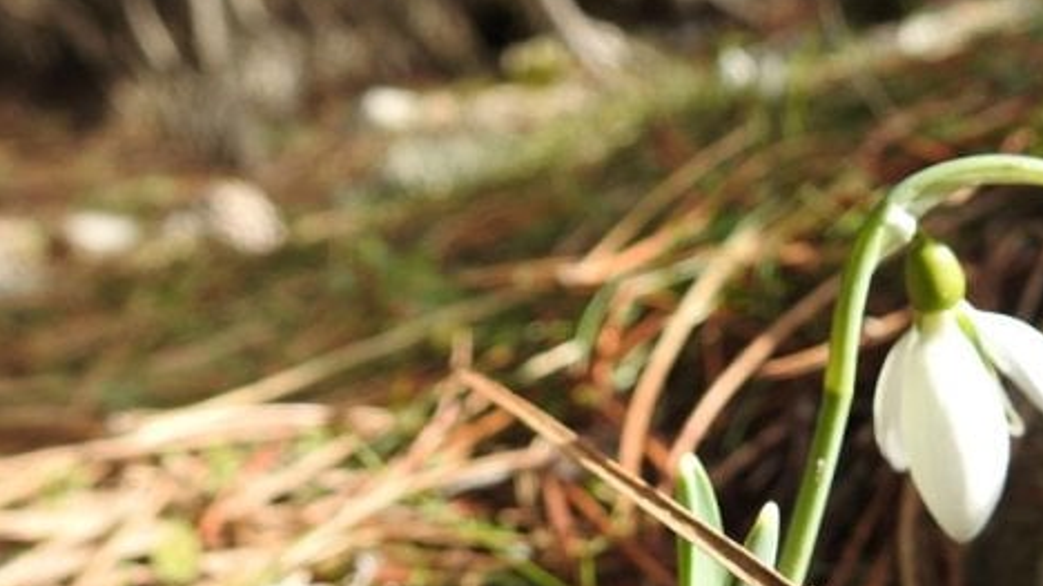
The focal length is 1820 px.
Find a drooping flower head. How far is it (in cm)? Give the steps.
Location: (966, 393)
Opposite edges: (946, 246), (975, 535)
Apparent size = sqrt((975 - 946)^2 + (535 - 246)^2) = 290 px
Real size: about 3.0 cm
Depth = focal length * real size / apparent size = 1820 * 3.0 / 290 = 18.8 cm
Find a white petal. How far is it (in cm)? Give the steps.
Location: (954, 431)
Opposite edges: (941, 317), (968, 540)
Apparent size = sqrt((968 - 941)^2 + (540 - 317)^2) = 225 px
Real size: about 2.3 cm
Depth = focal length * real size / apparent size = 1820 * 2.3 / 225 = 18.6 cm
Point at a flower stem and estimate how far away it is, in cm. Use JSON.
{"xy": [847, 337], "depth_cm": 18.4}
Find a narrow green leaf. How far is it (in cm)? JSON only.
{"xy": [986, 174], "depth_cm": 18.1}
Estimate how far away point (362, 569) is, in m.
0.28
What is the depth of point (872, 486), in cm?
28.3
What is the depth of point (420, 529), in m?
0.29
